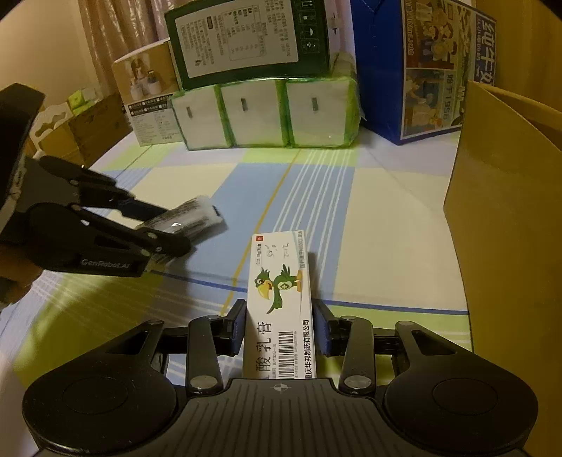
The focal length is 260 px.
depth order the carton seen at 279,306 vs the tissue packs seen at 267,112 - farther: tissue packs
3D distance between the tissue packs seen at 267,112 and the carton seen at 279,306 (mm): 264
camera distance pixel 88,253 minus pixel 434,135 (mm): -202
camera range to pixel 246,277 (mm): 204
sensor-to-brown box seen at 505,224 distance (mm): 107
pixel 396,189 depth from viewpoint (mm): 252
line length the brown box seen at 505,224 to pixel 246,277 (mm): 184
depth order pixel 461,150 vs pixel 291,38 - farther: pixel 291,38
